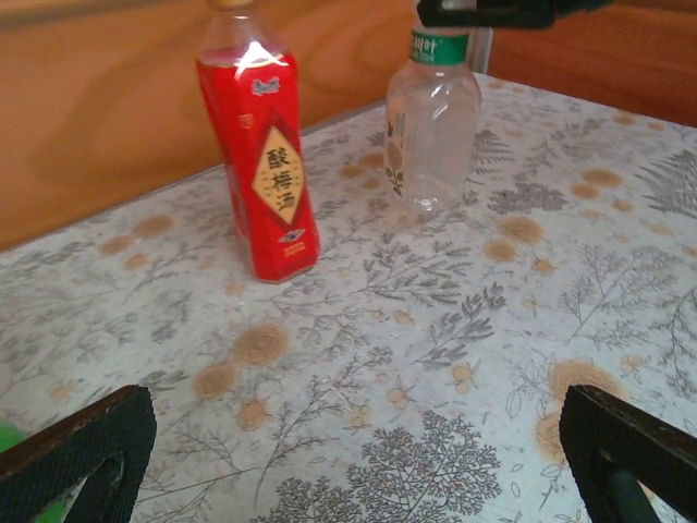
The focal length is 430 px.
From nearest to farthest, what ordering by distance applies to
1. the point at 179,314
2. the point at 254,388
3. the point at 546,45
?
the point at 254,388 < the point at 179,314 < the point at 546,45

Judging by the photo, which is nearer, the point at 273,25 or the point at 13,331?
the point at 13,331

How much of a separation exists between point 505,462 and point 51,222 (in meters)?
0.50

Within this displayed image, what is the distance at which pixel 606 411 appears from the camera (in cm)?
7.9

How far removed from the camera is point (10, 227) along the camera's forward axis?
440 mm

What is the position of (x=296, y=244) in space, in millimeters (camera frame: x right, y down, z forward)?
(-42, -13, 340)

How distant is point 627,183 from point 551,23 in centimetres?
30.1

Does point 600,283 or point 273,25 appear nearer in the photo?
point 600,283

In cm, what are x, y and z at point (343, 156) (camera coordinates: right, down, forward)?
(-0.7, -12.9, 52.7)

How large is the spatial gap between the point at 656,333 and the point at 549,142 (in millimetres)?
309

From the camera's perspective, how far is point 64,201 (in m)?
0.46

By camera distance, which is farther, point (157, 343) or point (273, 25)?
point (273, 25)

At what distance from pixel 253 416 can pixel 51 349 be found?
171mm

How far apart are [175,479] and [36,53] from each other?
0.40 metres

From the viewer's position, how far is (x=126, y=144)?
48.0cm

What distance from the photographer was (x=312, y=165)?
1.683ft

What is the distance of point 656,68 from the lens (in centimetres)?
57.9

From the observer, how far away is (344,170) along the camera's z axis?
0.50 metres

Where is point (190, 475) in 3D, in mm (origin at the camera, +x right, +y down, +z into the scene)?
(-91, 122, 240)

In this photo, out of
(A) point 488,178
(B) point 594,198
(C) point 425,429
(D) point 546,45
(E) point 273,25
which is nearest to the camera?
(C) point 425,429

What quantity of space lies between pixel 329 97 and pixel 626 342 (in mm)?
511

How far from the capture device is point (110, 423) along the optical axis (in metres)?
0.08

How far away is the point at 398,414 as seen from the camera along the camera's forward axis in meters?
0.26
